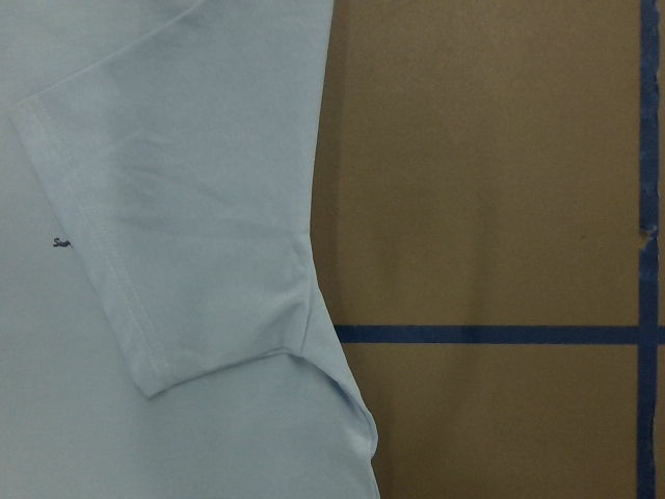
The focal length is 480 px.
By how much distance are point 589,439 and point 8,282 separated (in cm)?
33.1

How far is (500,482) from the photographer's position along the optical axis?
0.257 meters

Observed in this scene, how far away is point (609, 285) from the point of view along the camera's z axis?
0.254 meters

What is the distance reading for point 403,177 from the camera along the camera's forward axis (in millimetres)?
261

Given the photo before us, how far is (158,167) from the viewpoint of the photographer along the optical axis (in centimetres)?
26.7

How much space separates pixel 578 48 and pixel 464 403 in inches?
7.85

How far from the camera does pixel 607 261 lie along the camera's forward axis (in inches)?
10.02

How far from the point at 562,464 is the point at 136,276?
0.827 ft

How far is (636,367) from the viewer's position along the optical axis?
0.830 ft

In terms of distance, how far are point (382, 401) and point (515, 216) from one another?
0.123 meters

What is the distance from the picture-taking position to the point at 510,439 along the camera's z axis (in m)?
0.257

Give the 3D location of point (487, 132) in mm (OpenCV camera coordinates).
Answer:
(83, -62, 258)

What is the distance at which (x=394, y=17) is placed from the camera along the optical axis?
10.28 inches

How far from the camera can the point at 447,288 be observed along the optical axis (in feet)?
0.849

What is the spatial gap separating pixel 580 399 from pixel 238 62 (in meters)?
0.259

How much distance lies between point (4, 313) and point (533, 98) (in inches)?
12.46

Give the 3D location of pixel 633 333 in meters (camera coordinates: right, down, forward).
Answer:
(0.158, 0.045, 0.253)

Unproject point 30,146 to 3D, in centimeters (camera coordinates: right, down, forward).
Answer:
(-17.2, -5.8, 27.2)
